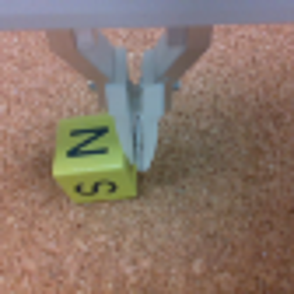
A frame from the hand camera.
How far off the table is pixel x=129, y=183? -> About 19 millimeters
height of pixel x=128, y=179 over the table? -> About 22 millimeters
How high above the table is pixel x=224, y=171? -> About 0 millimeters
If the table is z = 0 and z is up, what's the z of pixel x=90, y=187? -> About 18 millimeters
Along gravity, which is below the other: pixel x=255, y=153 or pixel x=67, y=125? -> Pixel x=255, y=153
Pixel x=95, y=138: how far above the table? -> About 36 millimeters
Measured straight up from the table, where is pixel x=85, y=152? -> About 35 millimeters
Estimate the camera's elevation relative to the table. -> About 184 millimeters
